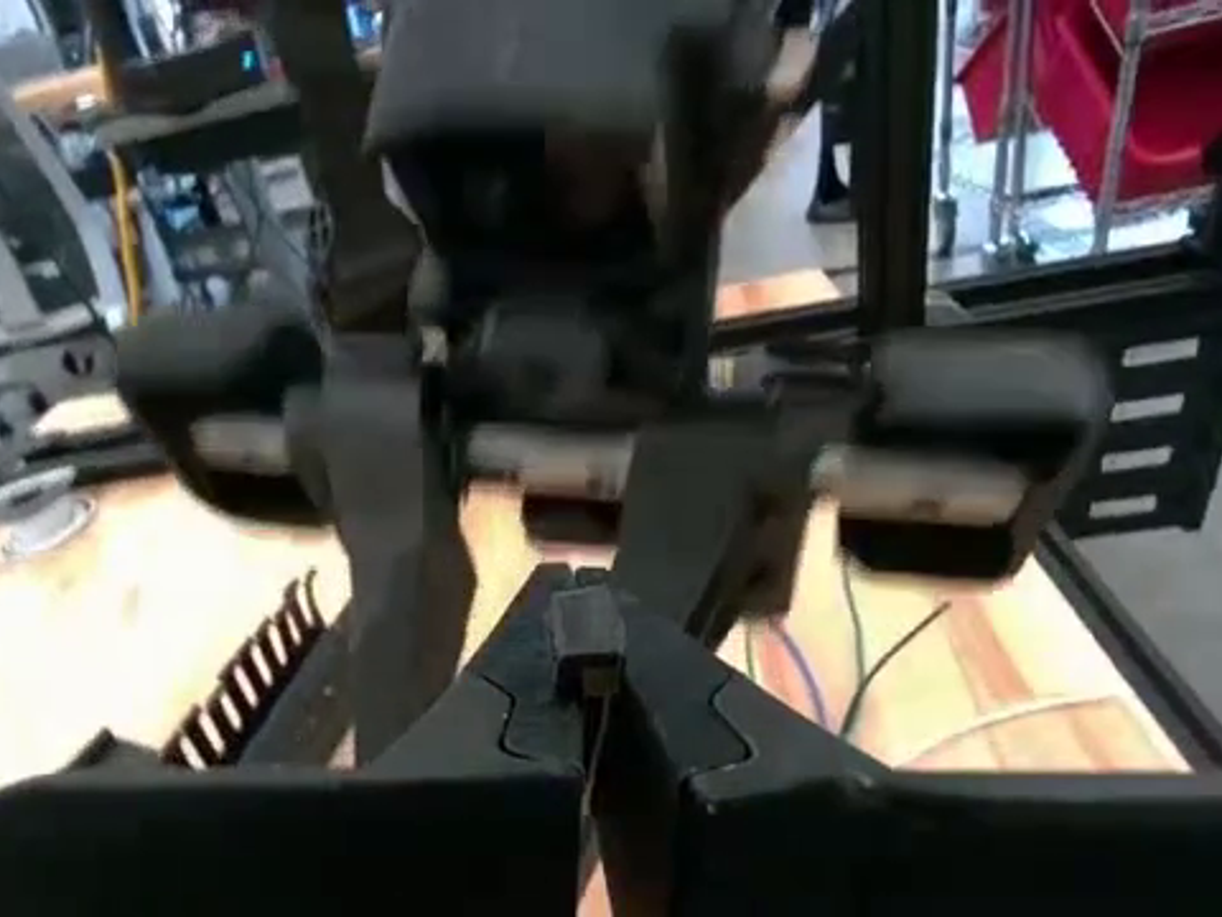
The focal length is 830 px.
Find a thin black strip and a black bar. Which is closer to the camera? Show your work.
Thin black strip: pixel (1185, 717), depth ~ 31.1 cm
Black bar: pixel (892, 154), depth ~ 47.6 cm
Depths: 31.1 < 47.6
Answer: thin black strip
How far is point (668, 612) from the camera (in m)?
0.140
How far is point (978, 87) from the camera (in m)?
2.104
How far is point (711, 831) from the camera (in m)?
0.058
